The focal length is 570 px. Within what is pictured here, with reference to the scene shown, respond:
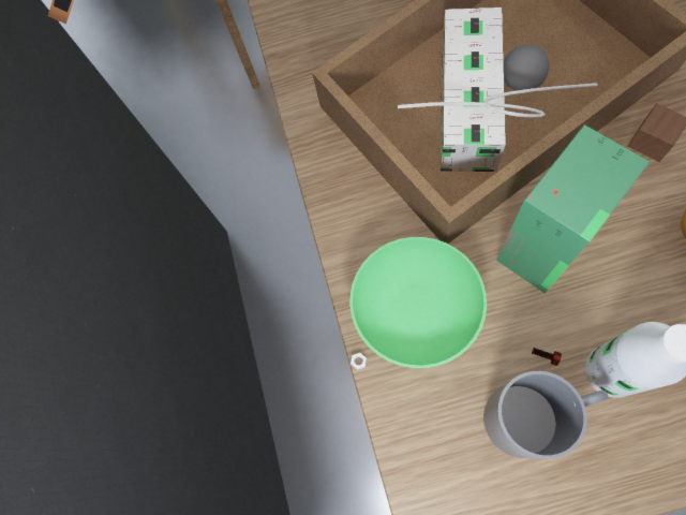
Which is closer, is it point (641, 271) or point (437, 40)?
point (641, 271)

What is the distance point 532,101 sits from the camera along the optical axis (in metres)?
0.742

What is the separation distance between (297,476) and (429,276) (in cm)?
104.2

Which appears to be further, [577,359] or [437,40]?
[437,40]

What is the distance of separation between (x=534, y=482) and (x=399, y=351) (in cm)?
19.2

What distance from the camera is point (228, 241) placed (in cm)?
175.5

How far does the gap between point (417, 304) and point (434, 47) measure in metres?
0.362

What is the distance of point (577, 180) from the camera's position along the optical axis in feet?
1.707

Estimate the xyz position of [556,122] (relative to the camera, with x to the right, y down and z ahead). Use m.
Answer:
(0.270, -0.170, 0.729)

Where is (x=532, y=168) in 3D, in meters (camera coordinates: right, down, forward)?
(0.218, -0.102, 0.665)

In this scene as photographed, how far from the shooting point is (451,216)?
62.6 centimetres

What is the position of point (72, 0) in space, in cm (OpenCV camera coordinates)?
(-28.6, -27.2, 59.4)

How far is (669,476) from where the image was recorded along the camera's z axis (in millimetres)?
590

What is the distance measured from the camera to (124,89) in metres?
2.001

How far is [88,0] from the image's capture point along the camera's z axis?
2.157 metres

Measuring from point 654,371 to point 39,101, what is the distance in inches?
31.01

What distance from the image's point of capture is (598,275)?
664 millimetres

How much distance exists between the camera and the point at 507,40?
776mm

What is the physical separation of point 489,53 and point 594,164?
9.45 inches

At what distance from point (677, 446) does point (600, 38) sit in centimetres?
51.1
